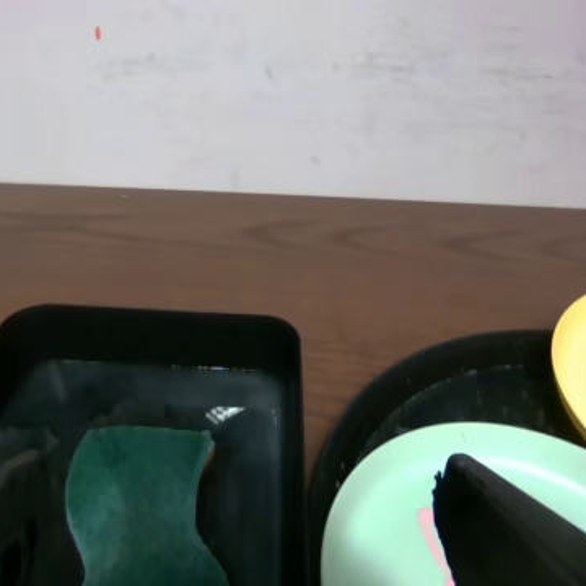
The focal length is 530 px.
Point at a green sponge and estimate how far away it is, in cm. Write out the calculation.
Position in the image: (135, 469)
Edges: (67, 506), (196, 506)
Apparent span = 196 - 67 = 129 px
Physical span ≈ 6.0 cm
Depth = focal length × physical span / apparent span = 530 × 6.0 / 129 = 24.7 cm
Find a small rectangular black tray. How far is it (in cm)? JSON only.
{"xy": [77, 368], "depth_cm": 35.6}
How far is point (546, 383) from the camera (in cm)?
34.7
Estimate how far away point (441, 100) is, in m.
0.537
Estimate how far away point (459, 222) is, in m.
0.557
